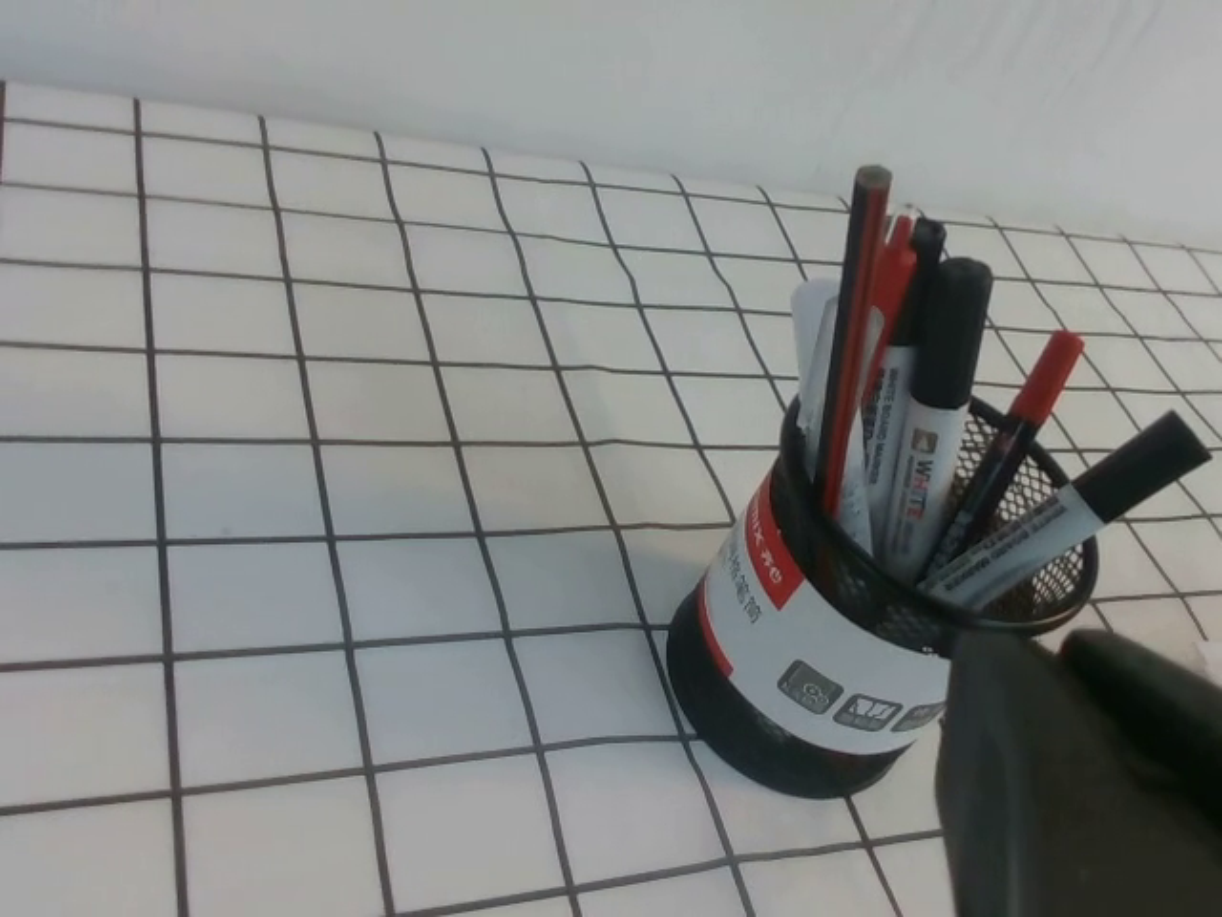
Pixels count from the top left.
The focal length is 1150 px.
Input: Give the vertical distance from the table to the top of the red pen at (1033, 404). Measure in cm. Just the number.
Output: 13.0
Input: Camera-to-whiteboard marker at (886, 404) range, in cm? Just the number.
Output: 32.0
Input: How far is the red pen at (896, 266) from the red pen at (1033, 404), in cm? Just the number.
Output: 6.6
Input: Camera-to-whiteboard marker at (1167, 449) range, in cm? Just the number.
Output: 29.5
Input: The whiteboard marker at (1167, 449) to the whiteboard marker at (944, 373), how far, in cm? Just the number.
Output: 5.8
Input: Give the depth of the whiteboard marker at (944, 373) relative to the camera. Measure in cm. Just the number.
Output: 30.6
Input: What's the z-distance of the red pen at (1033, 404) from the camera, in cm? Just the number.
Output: 32.4
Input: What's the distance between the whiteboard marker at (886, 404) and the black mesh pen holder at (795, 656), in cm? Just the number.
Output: 7.4
